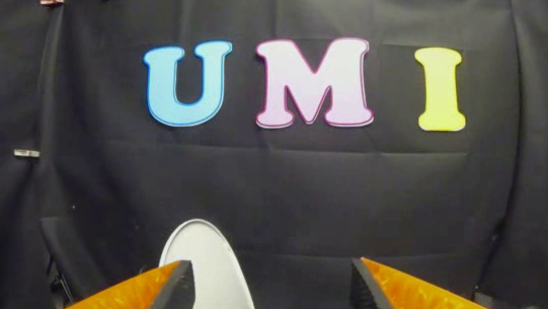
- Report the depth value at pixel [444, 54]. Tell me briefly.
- Looking through the camera, pixel [444, 54] is about 944 mm away.
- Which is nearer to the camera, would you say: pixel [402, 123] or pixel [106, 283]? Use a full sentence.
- In the comparison between pixel [402, 123] and pixel [106, 283], the closer to the camera is pixel [402, 123].
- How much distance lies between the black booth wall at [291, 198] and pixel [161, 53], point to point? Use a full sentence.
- From the black booth wall at [291, 198] to pixel [161, 53] it is 712 mm.
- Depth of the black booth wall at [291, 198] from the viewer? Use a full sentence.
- The black booth wall at [291, 198] sits 997 mm from the camera.
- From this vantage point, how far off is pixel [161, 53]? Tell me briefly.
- Measured from the camera, pixel [161, 53] is 1060 mm away.
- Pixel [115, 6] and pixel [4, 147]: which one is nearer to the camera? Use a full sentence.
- Between pixel [4, 147] and pixel [115, 6], the nearer to the camera turns out to be pixel [4, 147].
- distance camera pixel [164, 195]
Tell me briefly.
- The scene depth at pixel [164, 195] is 1054 mm.
